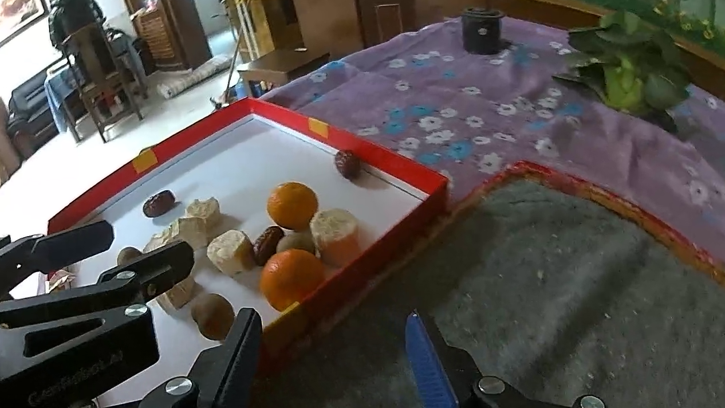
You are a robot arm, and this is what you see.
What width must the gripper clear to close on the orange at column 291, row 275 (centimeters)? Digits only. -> 3
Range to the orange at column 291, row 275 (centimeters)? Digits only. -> 17
